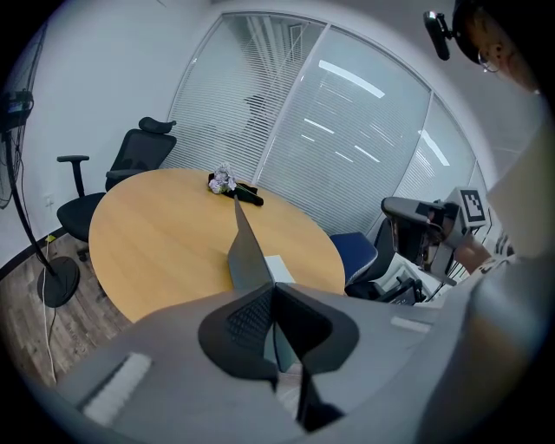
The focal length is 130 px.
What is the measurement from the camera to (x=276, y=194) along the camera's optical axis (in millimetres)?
1044

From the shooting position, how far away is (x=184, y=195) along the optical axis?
44.3 cm

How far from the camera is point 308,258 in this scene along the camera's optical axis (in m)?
0.430

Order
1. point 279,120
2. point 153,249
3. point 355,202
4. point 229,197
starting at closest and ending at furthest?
point 153,249 → point 229,197 → point 279,120 → point 355,202

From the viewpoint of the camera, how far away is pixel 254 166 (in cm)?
98.2

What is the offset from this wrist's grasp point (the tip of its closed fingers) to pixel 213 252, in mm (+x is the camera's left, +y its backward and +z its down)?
(145, -177, 28)

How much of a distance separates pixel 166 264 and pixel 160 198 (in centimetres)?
28.4

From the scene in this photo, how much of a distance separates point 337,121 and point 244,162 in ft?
2.553

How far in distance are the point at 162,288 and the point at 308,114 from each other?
1.169 metres

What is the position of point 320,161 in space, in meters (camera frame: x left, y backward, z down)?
(-0.365, -0.906, -0.430)

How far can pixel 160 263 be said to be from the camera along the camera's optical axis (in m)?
0.198

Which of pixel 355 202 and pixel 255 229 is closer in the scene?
pixel 255 229

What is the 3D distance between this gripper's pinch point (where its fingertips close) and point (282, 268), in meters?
0.229

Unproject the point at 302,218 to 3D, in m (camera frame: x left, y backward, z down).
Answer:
(-0.186, -0.791, -0.002)

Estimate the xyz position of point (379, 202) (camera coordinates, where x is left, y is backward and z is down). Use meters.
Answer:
(-0.922, -0.931, -0.138)

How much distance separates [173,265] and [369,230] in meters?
1.365

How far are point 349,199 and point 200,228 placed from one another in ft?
3.490

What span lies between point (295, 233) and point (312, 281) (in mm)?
251

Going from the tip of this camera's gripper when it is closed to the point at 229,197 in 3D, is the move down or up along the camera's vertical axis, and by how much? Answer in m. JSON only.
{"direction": "up", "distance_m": 0.155}

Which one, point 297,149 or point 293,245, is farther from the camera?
point 297,149

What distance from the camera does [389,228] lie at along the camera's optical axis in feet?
2.628

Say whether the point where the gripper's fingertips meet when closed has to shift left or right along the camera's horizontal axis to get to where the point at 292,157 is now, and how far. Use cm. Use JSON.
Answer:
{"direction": "right", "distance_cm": 14.8}

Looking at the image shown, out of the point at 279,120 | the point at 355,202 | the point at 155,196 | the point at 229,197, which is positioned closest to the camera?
the point at 155,196

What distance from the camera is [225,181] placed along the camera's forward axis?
557 mm

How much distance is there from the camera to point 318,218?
3.511ft

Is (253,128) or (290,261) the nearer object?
(290,261)

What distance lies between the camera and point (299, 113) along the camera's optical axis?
793mm
